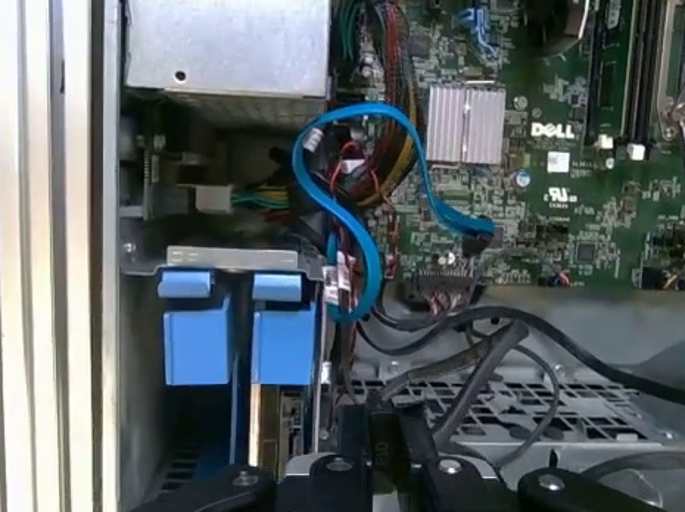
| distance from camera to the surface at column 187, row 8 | 6.9 in |
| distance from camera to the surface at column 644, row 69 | 13.1 in |
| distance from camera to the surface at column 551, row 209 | 13.7 in |
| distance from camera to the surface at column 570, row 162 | 13.6 in |
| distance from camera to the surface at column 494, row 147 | 13.0 in |
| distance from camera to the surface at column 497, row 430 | 11.5 in |
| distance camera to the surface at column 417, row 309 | 13.7 in |
